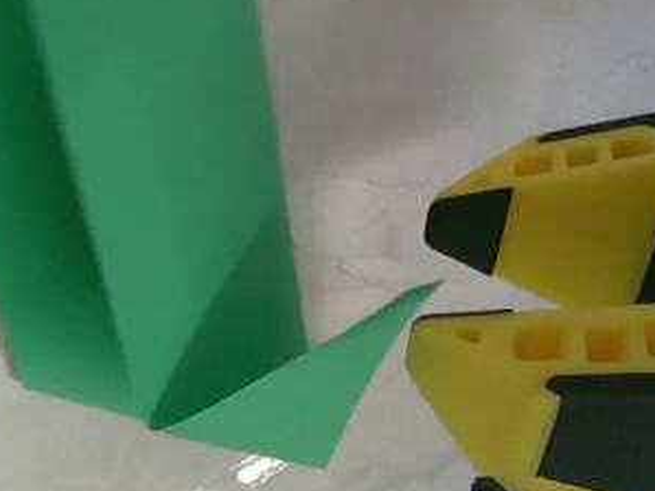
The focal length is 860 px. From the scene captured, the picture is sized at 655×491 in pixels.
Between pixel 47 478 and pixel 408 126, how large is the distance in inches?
6.42

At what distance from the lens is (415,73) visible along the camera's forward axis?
28.8 centimetres

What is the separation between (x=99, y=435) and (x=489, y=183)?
0.118m

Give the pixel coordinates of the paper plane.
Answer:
(123, 174)

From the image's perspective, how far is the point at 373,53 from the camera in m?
0.266

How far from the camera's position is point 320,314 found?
27.5 centimetres

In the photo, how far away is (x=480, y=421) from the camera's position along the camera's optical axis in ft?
0.611

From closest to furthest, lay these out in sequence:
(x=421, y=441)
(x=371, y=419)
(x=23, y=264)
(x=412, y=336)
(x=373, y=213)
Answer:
(x=23, y=264) < (x=412, y=336) < (x=373, y=213) < (x=371, y=419) < (x=421, y=441)

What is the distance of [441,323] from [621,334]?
35 millimetres

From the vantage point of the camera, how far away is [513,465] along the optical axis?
18.2 cm

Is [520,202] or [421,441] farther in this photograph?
[421,441]

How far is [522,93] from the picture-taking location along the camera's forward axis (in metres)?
0.357

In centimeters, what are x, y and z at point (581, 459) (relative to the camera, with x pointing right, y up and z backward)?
(4.7, -4.1, -17.7)

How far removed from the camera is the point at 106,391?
0.608 feet

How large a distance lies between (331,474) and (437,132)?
0.123 m

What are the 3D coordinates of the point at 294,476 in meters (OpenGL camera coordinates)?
(-0.011, -0.074, -0.283)

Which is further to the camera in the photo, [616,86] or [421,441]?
[616,86]

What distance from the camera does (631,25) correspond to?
438 mm
